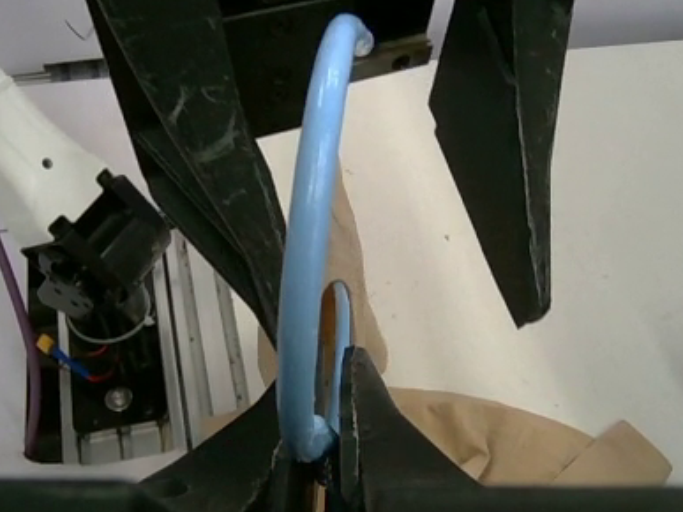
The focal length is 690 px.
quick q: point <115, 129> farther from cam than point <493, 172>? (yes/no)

yes

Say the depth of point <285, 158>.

699 mm

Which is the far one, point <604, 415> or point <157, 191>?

point <604, 415>

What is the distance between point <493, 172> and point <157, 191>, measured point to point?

93 mm

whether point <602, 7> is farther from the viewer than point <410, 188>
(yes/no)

yes

